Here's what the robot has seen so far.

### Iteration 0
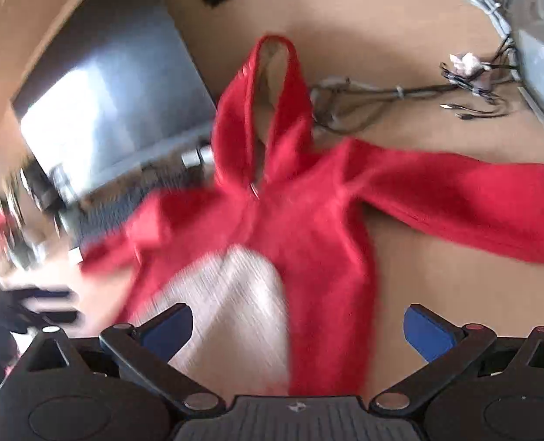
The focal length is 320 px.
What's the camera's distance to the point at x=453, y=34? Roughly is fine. 32 cm.
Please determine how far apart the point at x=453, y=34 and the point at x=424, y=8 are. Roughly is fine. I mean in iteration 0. 5 cm.
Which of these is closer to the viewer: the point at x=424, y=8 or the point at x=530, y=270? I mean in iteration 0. The point at x=530, y=270.

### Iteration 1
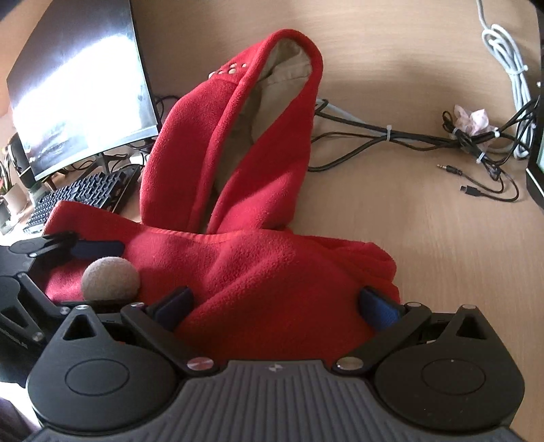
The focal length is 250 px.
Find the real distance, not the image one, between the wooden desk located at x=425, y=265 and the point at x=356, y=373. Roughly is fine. 15 cm.

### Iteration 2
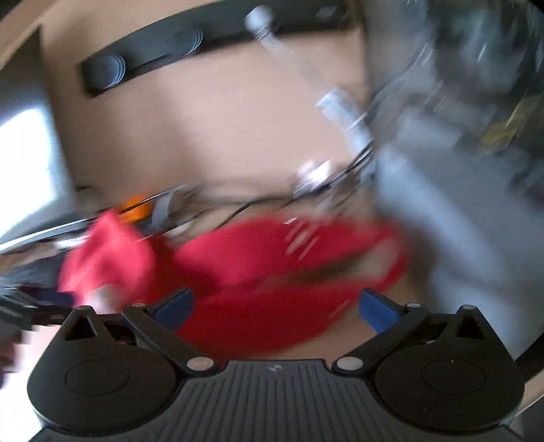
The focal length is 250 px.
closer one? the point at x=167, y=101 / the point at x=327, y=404 The point at x=327, y=404.
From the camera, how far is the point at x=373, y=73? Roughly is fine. 32 cm.
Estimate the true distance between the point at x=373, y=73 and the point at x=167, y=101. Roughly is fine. 34 cm.
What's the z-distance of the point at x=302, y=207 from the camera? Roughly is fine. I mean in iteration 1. 25 cm.
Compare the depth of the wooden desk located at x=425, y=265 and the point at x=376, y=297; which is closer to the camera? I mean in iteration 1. The point at x=376, y=297.
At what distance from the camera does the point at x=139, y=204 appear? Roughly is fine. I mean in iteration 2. 47 cm.
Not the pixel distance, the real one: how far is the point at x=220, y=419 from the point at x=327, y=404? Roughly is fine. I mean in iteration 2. 2 cm.
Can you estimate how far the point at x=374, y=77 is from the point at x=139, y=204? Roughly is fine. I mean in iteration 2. 49 cm.
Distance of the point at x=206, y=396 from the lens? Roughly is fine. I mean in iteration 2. 5 cm.
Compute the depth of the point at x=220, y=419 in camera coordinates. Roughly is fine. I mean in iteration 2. 4 cm.
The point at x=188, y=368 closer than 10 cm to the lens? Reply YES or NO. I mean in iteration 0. NO.
